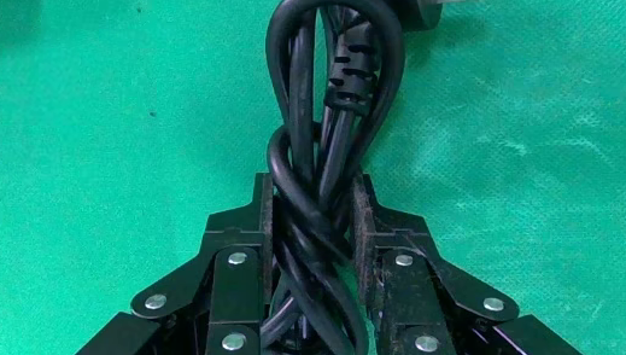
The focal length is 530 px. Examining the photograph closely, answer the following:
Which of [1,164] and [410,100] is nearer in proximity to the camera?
[410,100]

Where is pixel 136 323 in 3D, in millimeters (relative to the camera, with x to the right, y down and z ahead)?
(-35, 29, 101)

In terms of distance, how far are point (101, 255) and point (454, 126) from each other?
0.486 feet

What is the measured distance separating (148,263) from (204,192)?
40 millimetres

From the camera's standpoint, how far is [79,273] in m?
0.218

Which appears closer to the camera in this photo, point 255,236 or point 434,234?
point 255,236

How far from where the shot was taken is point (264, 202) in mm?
149

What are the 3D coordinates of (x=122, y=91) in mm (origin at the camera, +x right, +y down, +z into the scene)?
(-74, -34, 201)

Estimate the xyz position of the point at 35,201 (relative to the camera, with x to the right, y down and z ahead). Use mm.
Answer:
(-120, 10, 219)

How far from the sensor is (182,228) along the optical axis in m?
0.202

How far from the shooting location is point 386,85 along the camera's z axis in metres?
0.148

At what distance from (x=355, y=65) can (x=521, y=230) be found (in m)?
0.076

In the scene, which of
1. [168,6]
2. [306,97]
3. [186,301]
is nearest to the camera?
[186,301]

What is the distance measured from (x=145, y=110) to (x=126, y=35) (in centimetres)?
2.9

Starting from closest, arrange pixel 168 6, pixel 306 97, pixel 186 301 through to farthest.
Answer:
pixel 186 301
pixel 306 97
pixel 168 6

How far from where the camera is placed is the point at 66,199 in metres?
0.215

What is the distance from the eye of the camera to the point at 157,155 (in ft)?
0.659

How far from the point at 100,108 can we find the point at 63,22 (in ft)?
0.122

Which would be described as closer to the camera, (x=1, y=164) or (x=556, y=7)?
(x=556, y=7)

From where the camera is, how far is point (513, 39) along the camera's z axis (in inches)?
6.42

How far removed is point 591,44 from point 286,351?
129 mm

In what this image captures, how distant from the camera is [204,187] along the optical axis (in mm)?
197

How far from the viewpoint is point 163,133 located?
19.9 centimetres
